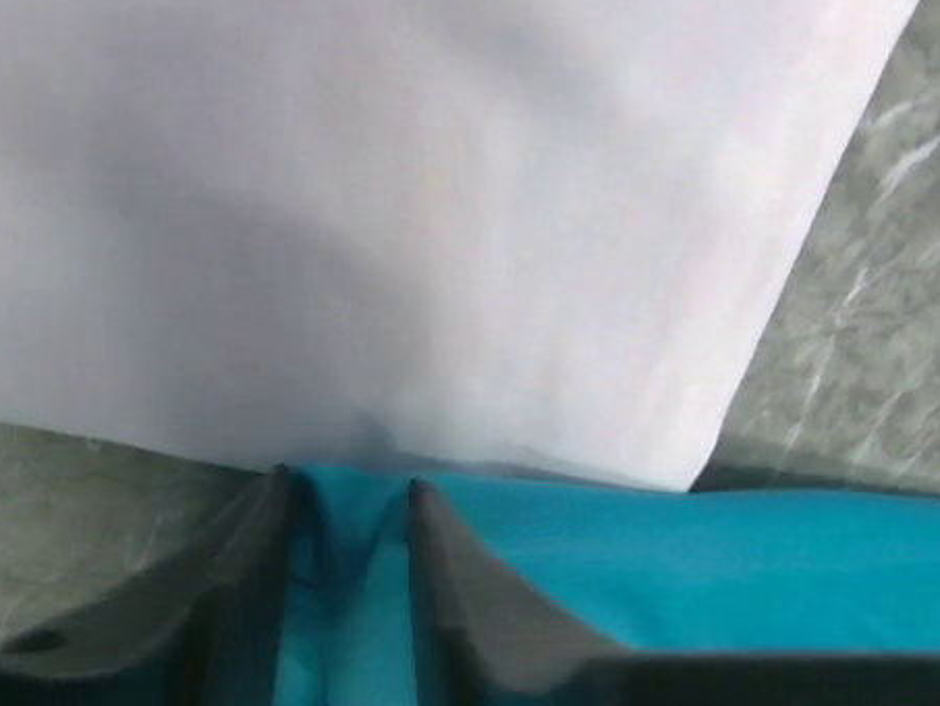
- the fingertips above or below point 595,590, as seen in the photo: above
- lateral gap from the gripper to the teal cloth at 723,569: right 3.6 inches
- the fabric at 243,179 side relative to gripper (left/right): left
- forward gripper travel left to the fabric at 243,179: 1.3 inches
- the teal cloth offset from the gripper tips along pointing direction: 0.6 inches
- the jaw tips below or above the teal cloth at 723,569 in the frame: above
